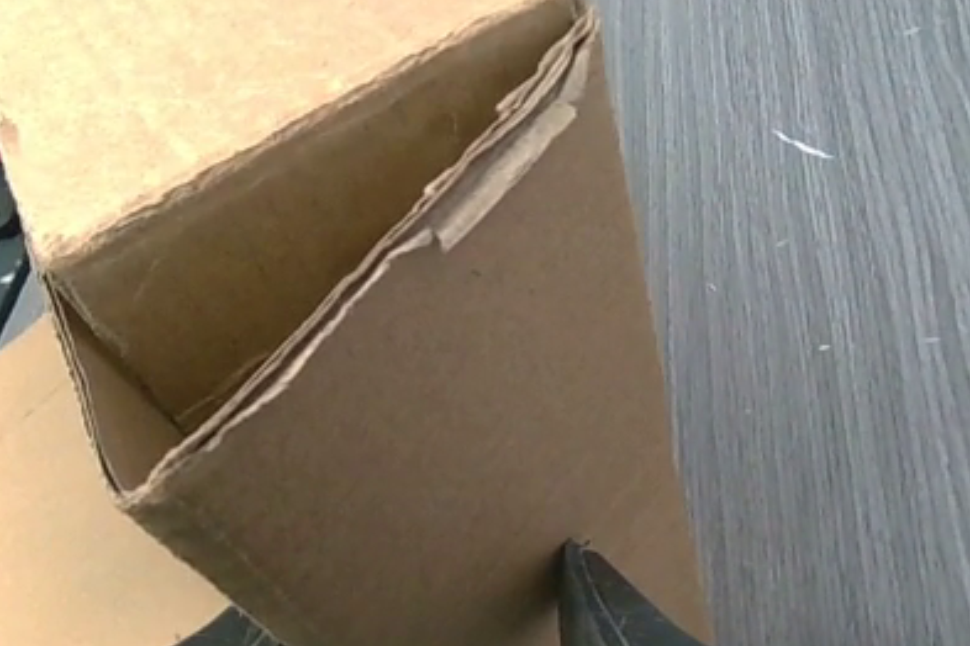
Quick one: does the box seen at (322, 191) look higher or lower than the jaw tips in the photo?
The box seen at (322, 191) is higher in the photo.
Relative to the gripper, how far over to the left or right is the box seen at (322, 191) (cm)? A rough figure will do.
1 centimetre left.
